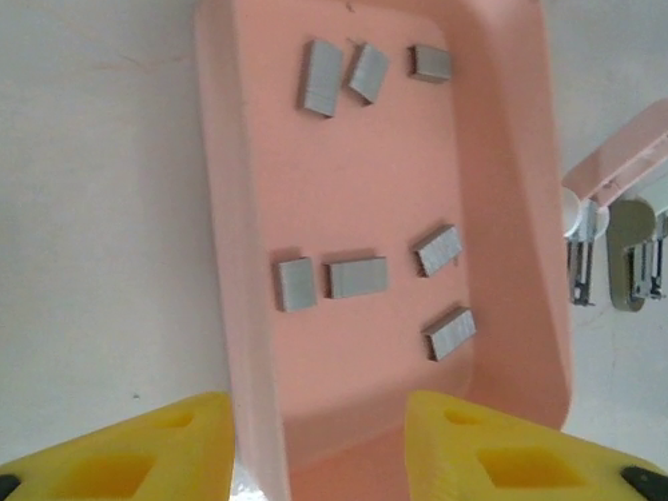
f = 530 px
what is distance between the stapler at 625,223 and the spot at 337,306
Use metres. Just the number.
0.197
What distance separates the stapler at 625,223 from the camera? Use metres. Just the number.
0.300
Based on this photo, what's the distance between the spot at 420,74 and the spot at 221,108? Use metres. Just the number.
0.098
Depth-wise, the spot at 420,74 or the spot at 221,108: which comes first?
spot at 221,108
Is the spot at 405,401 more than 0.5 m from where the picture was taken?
no
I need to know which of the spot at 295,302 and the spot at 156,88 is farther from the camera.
spot at 295,302
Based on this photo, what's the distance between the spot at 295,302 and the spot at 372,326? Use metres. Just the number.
0.039
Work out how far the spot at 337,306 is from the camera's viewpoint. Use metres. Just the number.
0.195
